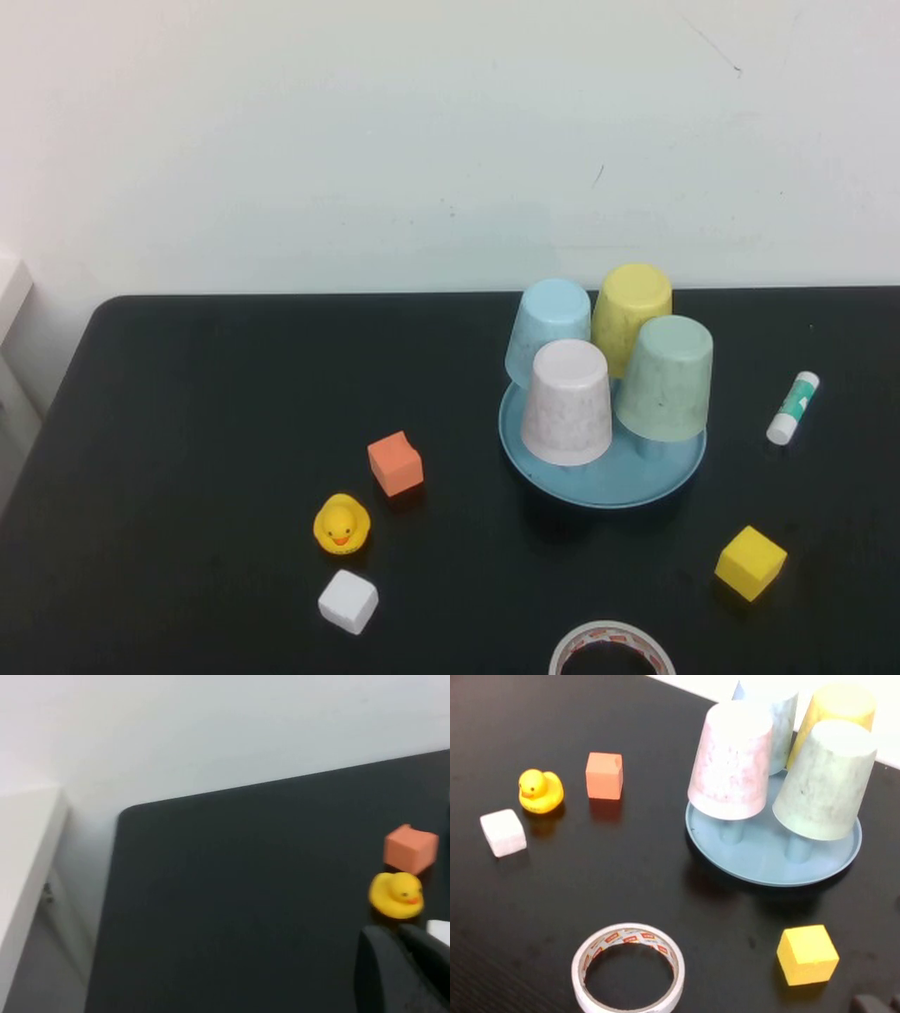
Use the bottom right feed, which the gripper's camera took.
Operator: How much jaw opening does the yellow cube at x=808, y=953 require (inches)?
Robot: about 2.0 inches
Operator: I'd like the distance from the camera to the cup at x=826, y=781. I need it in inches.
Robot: about 17.5 inches
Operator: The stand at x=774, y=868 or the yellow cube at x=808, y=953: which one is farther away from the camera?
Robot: the stand
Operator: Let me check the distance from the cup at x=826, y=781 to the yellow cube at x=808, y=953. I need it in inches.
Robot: about 5.8 inches
